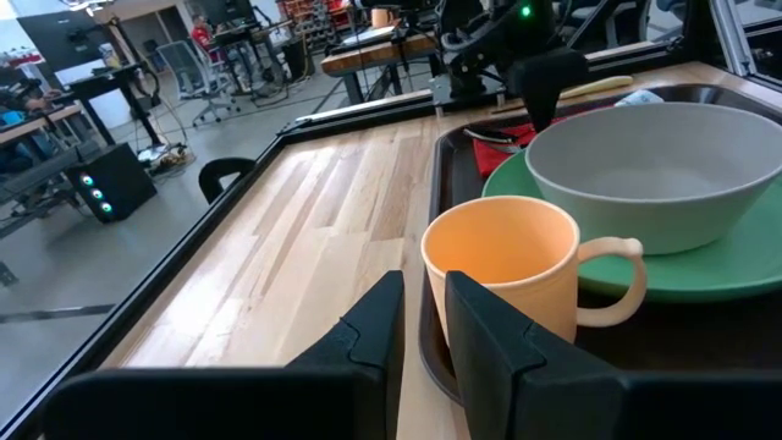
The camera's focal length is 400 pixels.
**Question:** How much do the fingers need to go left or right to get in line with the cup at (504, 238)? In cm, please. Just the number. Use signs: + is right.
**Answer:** 6.0

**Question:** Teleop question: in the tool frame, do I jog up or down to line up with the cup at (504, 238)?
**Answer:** down

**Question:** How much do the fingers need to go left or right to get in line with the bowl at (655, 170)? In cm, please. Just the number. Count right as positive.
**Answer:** 22.7

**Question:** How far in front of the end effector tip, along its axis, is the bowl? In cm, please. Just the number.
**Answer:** 25.6

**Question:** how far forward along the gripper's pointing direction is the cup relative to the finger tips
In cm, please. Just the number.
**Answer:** 13.9

